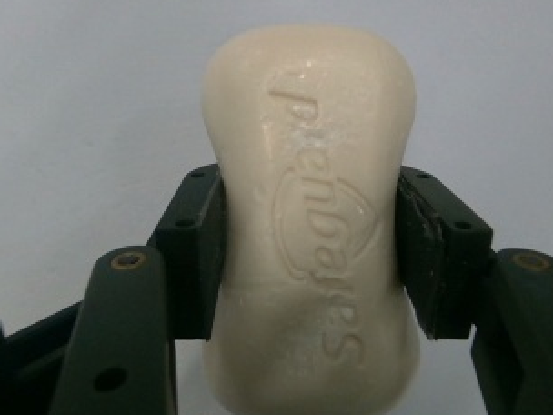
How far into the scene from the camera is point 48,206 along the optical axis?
0.459 ft

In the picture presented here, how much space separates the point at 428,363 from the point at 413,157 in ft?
0.24

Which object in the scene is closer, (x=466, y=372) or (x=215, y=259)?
(x=215, y=259)

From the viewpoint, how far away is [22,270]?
0.14 m

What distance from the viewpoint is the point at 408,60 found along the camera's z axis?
152mm

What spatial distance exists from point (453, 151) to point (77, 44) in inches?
5.81

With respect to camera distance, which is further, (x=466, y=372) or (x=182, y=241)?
(x=466, y=372)

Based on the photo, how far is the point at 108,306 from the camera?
0.206 feet

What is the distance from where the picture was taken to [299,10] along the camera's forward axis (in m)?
0.15

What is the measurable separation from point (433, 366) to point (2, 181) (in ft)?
0.54

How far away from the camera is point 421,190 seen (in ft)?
0.30

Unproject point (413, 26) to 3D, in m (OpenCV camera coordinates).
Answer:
(0.054, -0.071, 0.154)

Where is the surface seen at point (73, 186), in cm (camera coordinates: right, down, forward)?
(-7.2, -0.7, 14.1)

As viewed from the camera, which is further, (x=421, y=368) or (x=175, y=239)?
(x=421, y=368)

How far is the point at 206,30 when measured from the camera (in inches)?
5.94

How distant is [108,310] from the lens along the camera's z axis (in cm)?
6.2

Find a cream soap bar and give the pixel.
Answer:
(310,213)

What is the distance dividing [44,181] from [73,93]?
34 millimetres
